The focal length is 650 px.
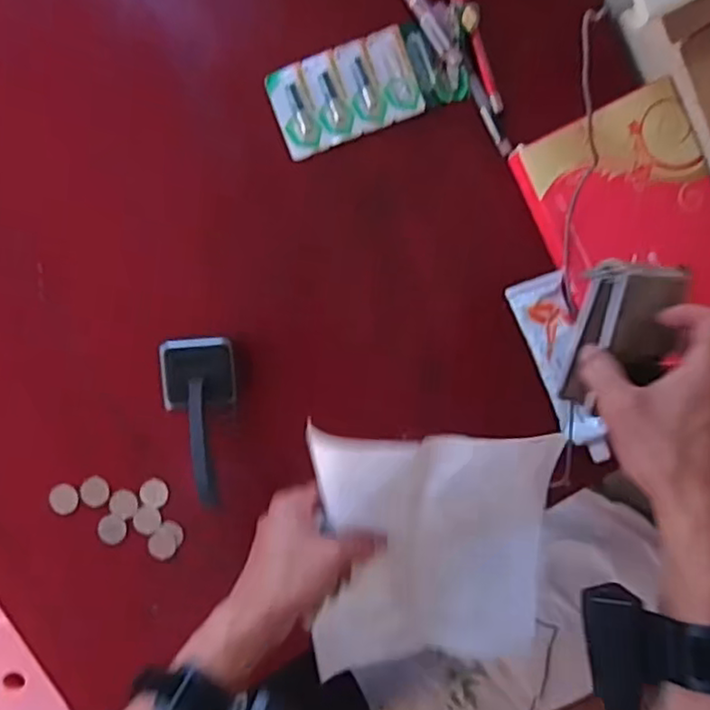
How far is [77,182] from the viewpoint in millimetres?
572

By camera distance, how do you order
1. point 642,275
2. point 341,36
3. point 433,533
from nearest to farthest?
point 642,275 → point 433,533 → point 341,36

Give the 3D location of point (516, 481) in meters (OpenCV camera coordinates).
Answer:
(0.119, 0.093, 0.476)

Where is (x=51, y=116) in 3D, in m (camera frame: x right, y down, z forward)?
(-0.263, -0.207, 0.565)

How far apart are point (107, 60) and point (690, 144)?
51.7cm

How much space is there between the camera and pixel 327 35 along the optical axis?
0.570 meters

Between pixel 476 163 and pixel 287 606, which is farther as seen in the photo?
pixel 476 163

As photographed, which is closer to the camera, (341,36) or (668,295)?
(668,295)

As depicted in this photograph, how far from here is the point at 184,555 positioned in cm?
58.9

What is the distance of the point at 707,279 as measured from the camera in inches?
23.23

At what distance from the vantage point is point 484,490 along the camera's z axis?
0.484m

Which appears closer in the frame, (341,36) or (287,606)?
(287,606)

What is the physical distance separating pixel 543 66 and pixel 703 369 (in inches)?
13.25

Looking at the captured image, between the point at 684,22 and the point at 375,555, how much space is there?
1.591 feet

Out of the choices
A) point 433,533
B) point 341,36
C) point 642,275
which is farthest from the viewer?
point 341,36

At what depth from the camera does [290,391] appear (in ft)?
1.976

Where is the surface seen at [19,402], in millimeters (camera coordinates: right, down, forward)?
(-298, 42, 574)

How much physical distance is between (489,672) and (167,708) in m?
0.615

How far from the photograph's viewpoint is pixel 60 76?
563mm

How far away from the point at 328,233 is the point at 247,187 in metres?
0.083

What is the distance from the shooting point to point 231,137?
58.0cm

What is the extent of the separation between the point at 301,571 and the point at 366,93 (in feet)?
1.317

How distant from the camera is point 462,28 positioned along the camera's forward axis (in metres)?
0.563
